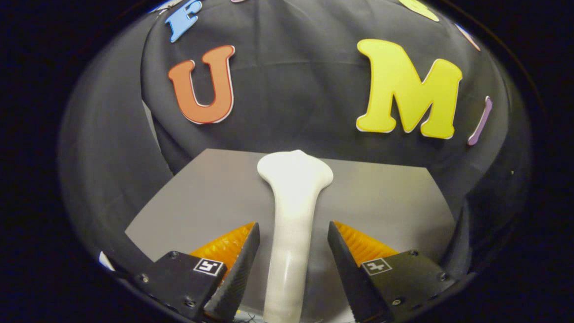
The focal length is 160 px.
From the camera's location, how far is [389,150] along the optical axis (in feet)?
1.362

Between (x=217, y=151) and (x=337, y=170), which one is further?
(x=217, y=151)

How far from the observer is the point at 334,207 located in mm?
175

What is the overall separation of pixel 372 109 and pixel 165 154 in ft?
2.522

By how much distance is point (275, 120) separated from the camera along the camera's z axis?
43.1cm

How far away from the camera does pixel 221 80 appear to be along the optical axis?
369 millimetres

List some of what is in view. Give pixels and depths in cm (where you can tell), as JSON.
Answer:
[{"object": "white garment steamer", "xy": [292, 229]}, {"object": "grey table", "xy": [396, 199], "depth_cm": 17.0}]

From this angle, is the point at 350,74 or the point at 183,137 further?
the point at 183,137

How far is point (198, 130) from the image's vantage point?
48.9 centimetres

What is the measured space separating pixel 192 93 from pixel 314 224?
0.528m

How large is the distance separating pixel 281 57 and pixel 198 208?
401 millimetres

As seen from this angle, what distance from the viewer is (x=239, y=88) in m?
0.384

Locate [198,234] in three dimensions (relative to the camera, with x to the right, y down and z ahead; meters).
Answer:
(-0.100, 0.092, 0.140)

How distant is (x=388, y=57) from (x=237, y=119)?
1.522 feet

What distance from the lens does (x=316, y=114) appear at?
0.401 m

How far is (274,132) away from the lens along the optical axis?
1.496 feet

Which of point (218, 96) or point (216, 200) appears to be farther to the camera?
point (218, 96)

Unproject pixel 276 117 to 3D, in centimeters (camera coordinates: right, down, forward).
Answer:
(-2.9, -14.0, 42.5)
